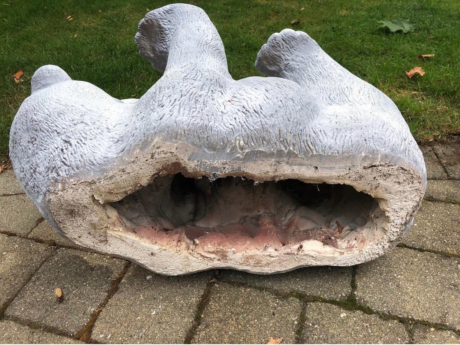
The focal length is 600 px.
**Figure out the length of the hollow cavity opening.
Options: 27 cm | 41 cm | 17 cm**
41 cm

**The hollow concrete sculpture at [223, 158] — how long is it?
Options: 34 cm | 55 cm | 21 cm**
55 cm

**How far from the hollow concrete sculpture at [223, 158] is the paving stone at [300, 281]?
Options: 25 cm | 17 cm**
25 cm

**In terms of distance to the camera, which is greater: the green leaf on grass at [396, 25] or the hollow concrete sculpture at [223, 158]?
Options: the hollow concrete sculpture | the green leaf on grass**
the green leaf on grass

